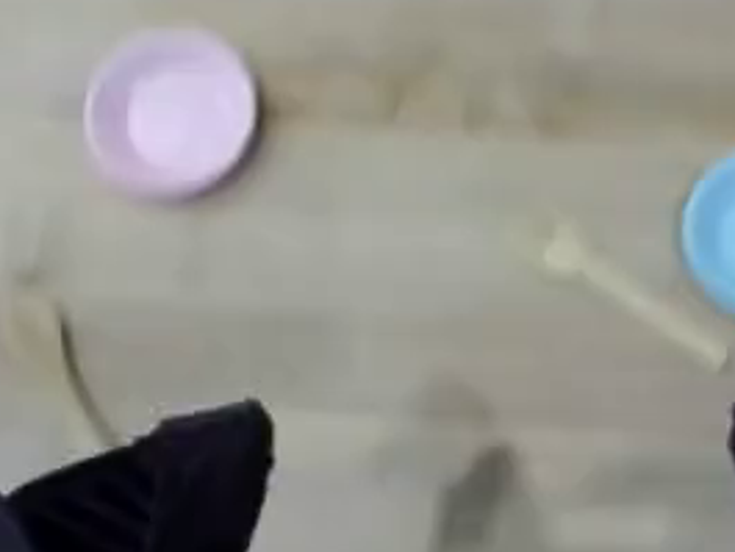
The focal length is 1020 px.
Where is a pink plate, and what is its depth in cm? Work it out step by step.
Location: (170, 109)
Edge pixels: (84, 115), (256, 115)
Span in pixels = 256 - 84 = 172 px
Physical span: about 8.0 cm
Depth = focal length * physical span / span in pixels = 1020 * 8.0 / 172 = 47.4 cm
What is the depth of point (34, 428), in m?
0.46
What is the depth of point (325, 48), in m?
0.48
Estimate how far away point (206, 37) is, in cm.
47.3
